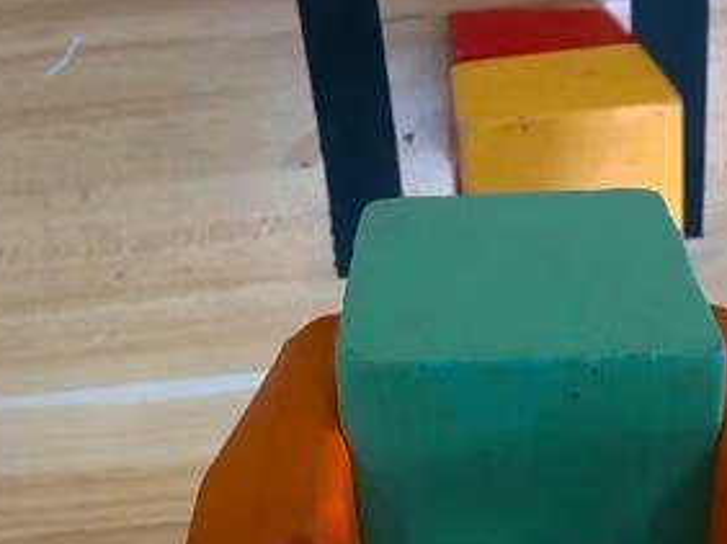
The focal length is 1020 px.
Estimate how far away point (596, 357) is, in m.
0.104
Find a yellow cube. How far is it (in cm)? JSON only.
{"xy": [571, 119], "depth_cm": 18.2}
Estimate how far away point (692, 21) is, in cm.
25.5
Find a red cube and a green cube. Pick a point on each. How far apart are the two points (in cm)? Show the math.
Red cube: at (534, 32), depth ≈ 23.4 cm
Green cube: at (524, 375), depth ≈ 10.5 cm
Gap in the image plane ≈ 6.9 cm
Depth gap = 23.4 − 10.5 = 12.9 cm
Total distance = √(gap in the image plane² + depth gap²) = √(6.9² + 12.9²) = 14.6 cm
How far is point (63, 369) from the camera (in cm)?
29.0
